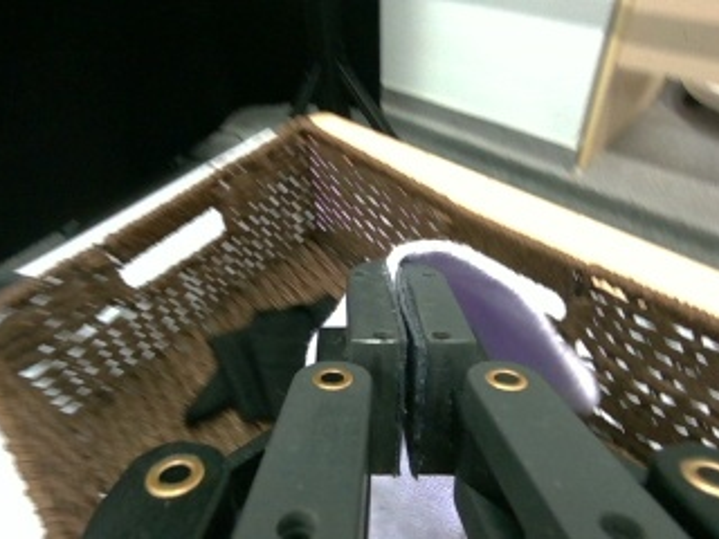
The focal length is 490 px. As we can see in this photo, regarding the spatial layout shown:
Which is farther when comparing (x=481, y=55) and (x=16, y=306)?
(x=481, y=55)

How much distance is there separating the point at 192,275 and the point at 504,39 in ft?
4.459

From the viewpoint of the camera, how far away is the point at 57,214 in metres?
1.402

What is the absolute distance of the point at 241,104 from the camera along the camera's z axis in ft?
5.744

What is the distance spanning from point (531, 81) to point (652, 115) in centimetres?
53.0

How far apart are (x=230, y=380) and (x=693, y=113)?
6.144 feet

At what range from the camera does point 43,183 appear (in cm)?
133.5

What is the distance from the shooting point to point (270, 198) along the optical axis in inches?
14.96

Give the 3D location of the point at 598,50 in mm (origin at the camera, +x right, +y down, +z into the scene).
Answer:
(616, -565, 1262)

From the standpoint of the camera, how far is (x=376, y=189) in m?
0.347

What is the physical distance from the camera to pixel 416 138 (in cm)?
168.7

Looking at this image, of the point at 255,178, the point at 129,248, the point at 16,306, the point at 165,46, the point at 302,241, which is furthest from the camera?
the point at 165,46

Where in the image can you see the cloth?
[502, 322]

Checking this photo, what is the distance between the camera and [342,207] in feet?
1.274

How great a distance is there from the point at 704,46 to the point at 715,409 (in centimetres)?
123.2

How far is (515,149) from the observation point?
157.7cm

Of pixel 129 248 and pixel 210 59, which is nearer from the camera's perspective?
pixel 129 248

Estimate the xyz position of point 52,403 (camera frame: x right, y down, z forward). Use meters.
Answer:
(-0.197, 0.086, 0.308)
